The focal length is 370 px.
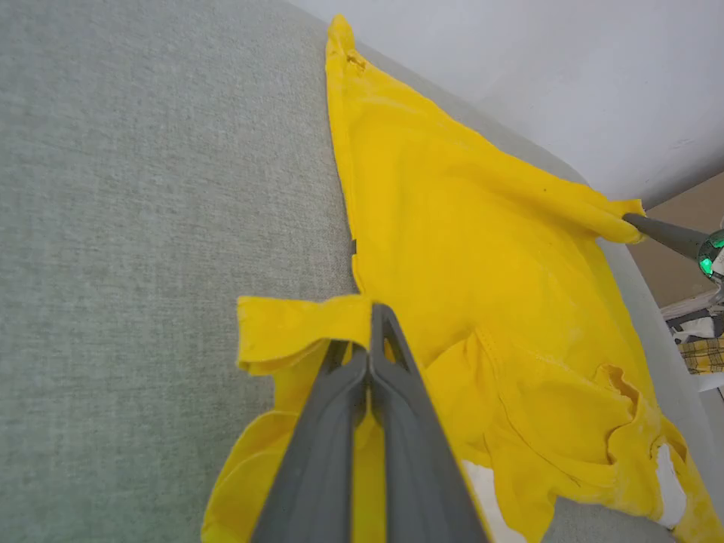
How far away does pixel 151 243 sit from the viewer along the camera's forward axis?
0.129 m

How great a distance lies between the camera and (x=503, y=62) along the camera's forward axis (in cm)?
53.4

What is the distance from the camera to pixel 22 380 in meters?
0.097

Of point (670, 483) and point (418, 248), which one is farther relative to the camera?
point (670, 483)

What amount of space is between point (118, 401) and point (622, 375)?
1.003ft

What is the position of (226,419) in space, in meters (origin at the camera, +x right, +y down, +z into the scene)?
(-0.043, 0.047, 0.120)

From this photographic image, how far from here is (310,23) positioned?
26.2cm

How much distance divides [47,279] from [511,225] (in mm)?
264

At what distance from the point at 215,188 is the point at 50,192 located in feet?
0.172

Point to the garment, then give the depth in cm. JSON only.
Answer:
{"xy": [474, 286], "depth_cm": 21.6}

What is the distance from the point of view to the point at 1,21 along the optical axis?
0.137 meters

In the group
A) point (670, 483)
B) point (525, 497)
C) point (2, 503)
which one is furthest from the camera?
point (670, 483)

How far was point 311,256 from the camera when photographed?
163 millimetres

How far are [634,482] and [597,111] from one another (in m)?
0.666

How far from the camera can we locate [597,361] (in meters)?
0.266

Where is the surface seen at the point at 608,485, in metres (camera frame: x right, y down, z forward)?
(0.134, 0.117, 0.194)

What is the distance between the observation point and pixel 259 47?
216 mm

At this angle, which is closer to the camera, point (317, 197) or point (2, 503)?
point (2, 503)
